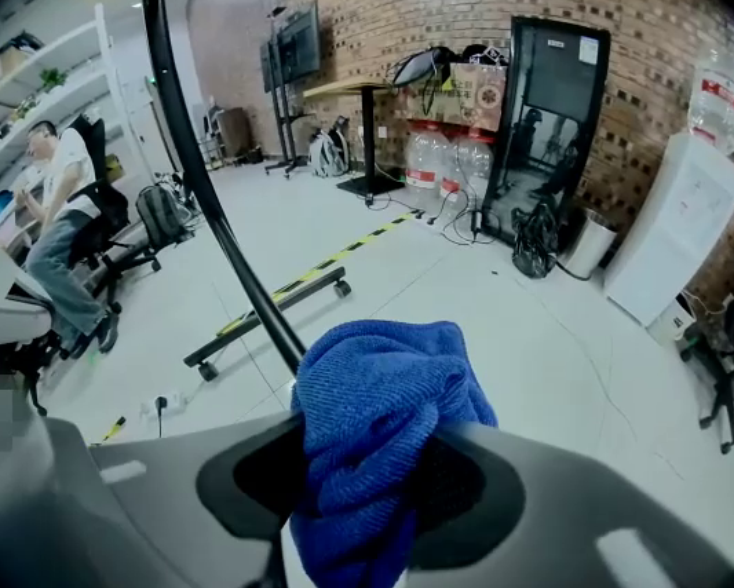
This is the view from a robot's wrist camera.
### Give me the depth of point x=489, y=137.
27.0 inches.

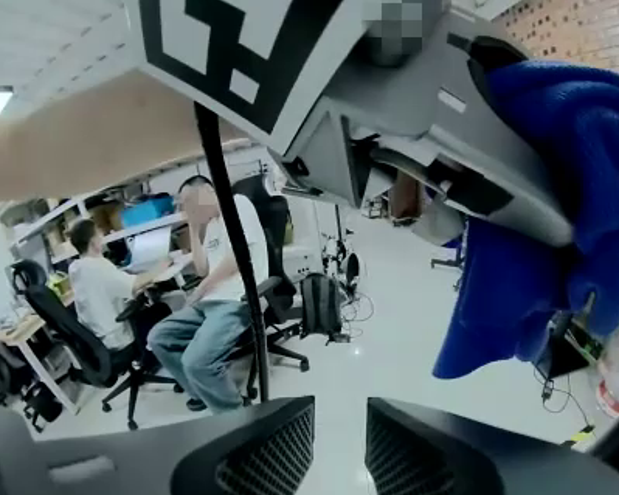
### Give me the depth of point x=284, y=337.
56.3 inches.

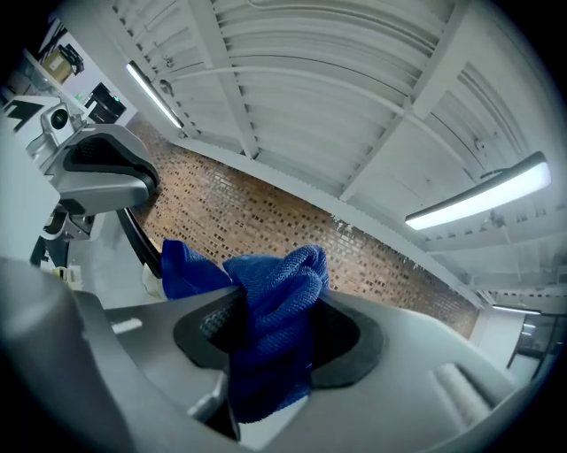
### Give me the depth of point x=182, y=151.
70.6 inches.

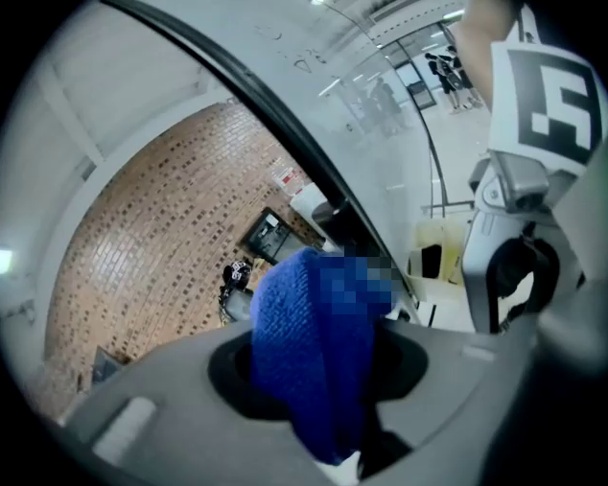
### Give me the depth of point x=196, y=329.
39.5 inches.

